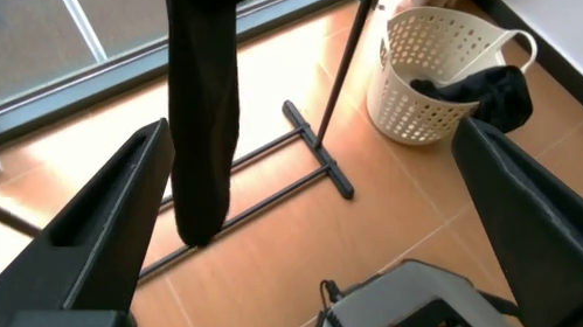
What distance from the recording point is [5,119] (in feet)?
4.013

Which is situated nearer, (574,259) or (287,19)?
(574,259)

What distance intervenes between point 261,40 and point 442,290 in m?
1.070

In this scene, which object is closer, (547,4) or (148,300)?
(148,300)

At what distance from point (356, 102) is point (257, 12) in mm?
514

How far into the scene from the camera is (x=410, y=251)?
1.255 meters

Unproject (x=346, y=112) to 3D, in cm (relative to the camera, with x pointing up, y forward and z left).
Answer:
(18.9, 140.6, -20.1)

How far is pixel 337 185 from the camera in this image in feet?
4.250

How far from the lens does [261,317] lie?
113.1 centimetres

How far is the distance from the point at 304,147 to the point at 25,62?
90.8 cm

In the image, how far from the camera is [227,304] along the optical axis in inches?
44.59

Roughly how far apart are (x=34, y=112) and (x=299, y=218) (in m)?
0.937

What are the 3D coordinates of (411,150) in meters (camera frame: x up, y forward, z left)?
(0.051, 1.392, -0.436)

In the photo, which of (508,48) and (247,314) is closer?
(247,314)

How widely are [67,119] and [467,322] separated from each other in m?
1.337

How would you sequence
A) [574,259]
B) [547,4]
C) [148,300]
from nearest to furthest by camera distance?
[574,259], [148,300], [547,4]

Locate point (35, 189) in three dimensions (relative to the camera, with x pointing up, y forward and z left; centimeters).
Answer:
(-8.0, 115.6, 78.5)

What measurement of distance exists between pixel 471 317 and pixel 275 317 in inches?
20.84

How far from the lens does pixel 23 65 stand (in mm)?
1130

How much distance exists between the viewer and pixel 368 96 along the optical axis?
1.364 meters

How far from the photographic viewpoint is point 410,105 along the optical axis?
1.120 m

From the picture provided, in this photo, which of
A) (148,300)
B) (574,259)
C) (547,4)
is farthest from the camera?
(547,4)

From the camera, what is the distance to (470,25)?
4.044ft
